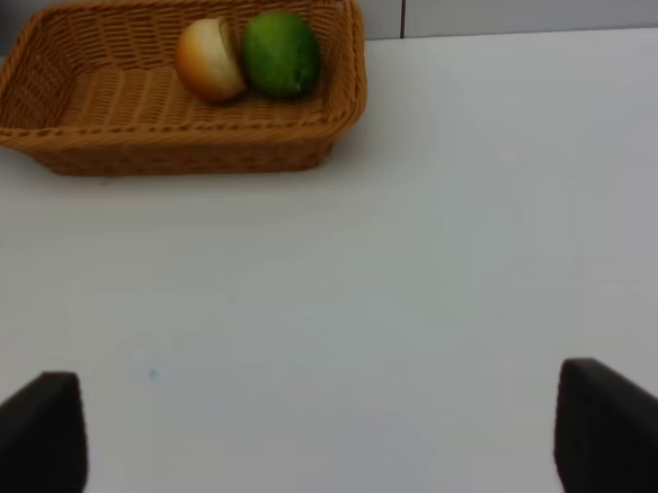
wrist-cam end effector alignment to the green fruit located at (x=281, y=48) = Left: 14 mm / up: 1 mm.
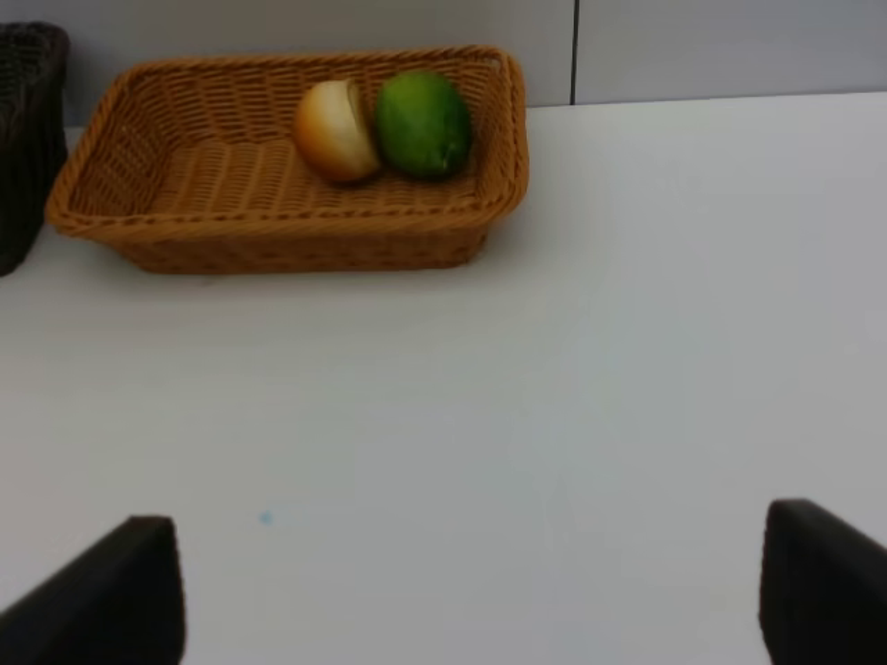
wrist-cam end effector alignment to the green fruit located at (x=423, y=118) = Left: 14 mm / up: 1 mm.
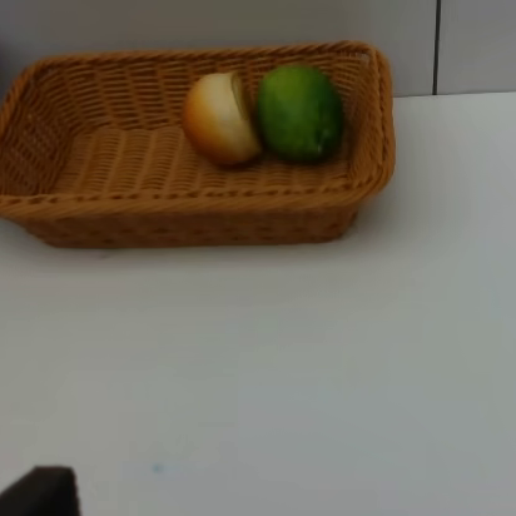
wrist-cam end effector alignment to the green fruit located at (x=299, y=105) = Left: 14 mm / up: 2 mm.
